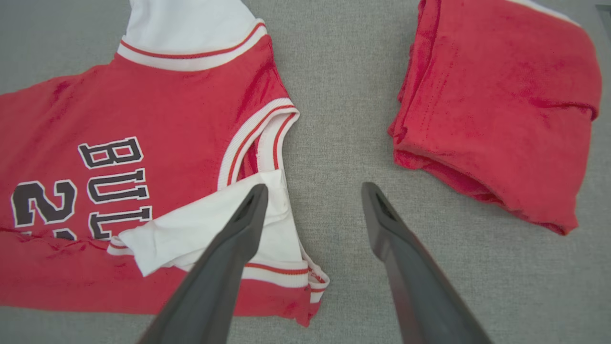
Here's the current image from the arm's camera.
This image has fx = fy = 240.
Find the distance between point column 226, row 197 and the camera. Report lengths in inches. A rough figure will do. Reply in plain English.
The image puts point column 226, row 197 at a depth of 7 inches.

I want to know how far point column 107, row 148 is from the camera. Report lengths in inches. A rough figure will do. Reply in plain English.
The distance between the camera and point column 107, row 148 comes out to 9 inches.

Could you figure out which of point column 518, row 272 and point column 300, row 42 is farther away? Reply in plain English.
Between point column 518, row 272 and point column 300, row 42, the object deeper in the scene is point column 300, row 42.

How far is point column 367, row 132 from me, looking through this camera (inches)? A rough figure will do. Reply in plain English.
In camera coordinates, point column 367, row 132 has a depth of 8 inches.

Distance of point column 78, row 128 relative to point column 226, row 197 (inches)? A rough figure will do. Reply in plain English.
The distance from point column 226, row 197 to point column 78, row 128 is 7 inches.

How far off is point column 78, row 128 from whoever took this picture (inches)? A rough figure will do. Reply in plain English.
The camera sees point column 78, row 128 at a depth of 9 inches.

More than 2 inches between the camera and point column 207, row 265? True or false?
true

